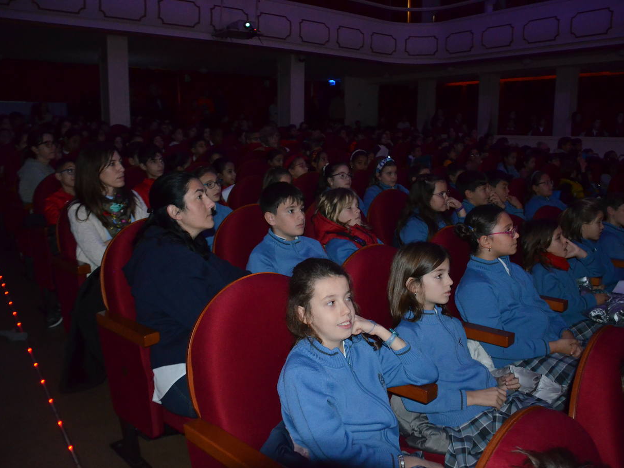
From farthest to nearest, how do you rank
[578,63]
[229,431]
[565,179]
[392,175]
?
[578,63], [565,179], [392,175], [229,431]

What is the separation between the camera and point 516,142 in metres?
11.8

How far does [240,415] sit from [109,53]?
30.5ft

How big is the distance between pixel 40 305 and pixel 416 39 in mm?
10886

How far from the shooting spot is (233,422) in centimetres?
125

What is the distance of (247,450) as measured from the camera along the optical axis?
113 centimetres

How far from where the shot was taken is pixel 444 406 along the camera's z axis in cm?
156

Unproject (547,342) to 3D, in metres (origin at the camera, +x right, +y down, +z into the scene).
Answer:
(0.93, 0.43, 2.00)

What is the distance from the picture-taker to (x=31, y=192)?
4.10 metres

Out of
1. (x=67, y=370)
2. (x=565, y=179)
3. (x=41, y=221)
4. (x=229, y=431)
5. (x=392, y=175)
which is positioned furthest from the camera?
(x=565, y=179)

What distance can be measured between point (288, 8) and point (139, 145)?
21.5 feet

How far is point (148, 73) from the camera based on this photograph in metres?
15.8

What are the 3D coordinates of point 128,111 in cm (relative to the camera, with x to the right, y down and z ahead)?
(-337, -226, 955)

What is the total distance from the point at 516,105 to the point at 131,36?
38.7ft

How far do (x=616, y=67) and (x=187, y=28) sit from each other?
9.20m

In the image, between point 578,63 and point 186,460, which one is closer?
point 186,460

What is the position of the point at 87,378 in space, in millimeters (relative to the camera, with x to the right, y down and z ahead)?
(-982, 635, 2276)

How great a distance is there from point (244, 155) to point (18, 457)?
4.93 metres

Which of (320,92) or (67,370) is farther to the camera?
(320,92)

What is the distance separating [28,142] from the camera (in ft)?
14.0

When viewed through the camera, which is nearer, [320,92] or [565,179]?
[565,179]

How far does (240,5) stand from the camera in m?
9.57

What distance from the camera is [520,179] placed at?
16.0 ft
